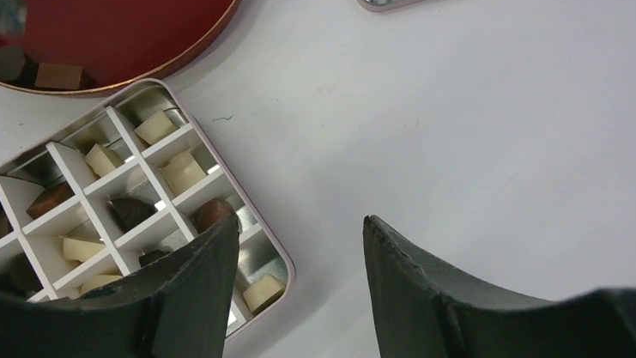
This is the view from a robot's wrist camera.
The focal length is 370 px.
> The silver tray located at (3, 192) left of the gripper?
yes
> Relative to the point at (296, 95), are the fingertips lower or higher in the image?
lower
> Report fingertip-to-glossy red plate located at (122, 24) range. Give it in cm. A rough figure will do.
29 cm
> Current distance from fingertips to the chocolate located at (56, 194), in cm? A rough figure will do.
21 cm
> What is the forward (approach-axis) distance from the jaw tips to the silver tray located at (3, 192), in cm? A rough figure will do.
7 cm
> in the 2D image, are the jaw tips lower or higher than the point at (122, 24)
lower
